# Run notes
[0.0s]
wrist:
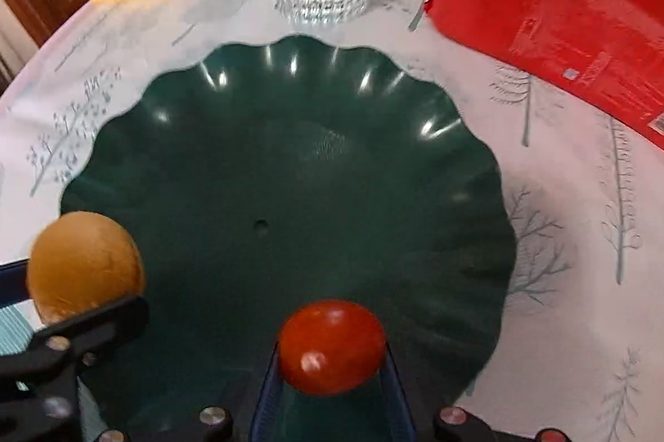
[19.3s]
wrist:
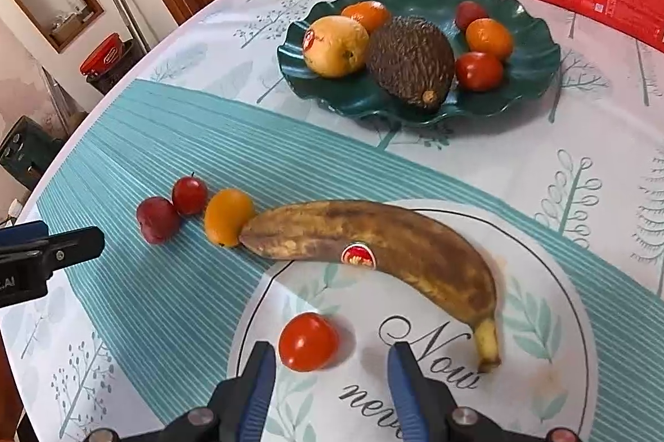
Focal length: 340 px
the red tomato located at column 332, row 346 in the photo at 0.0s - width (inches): 1.4
